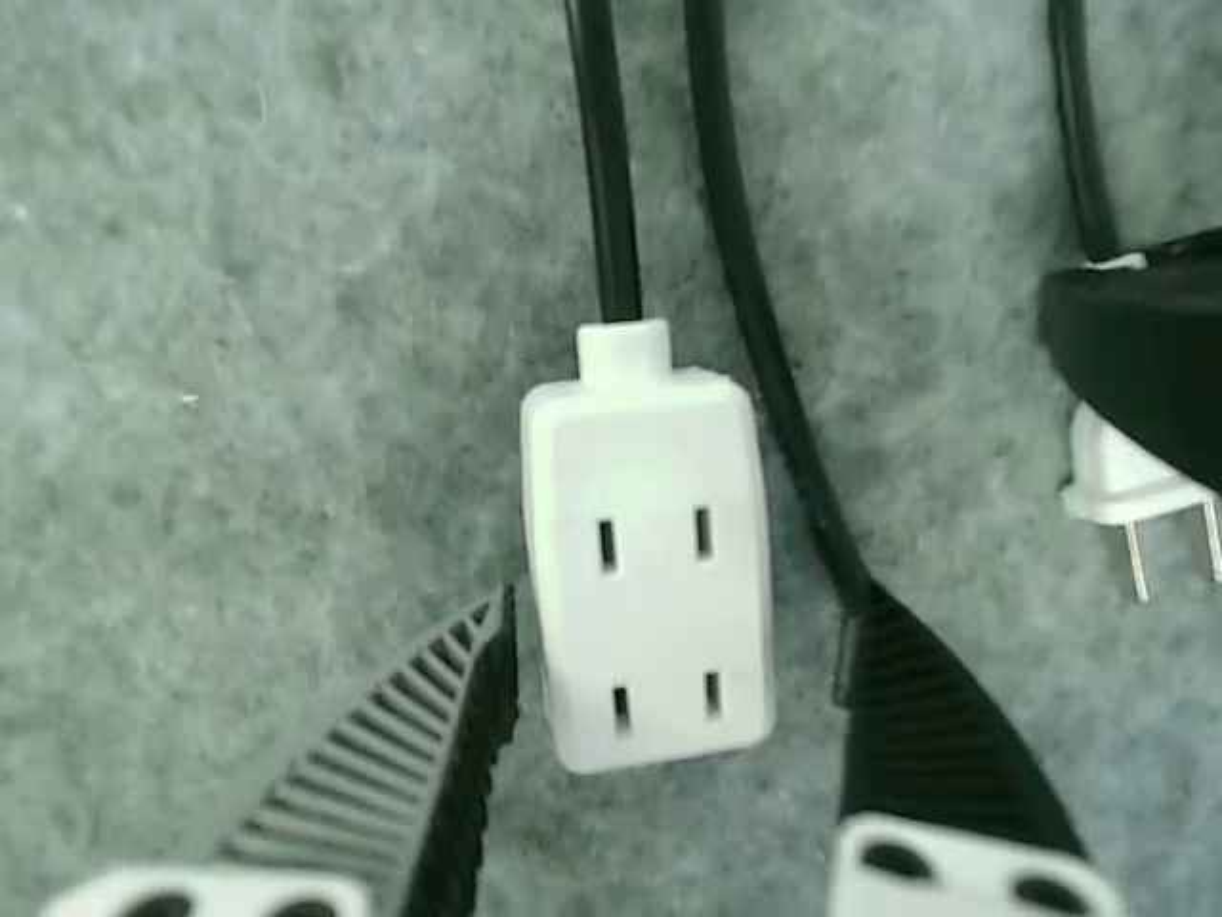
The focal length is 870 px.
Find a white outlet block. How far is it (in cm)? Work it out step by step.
Pixel: (650, 572)
Opposite edges: (623, 322), (672, 758)
Span in the image = √((672 − 623)² + (758 − 322)²) = 439 px
True span ≈ 5.5 cm
Distance from the camera = focal length × true span ÷ span in the image = 870 × 5.5 ÷ 439 = 10.9 cm
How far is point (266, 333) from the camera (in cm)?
11.7
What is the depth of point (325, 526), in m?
0.124
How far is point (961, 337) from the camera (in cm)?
13.3
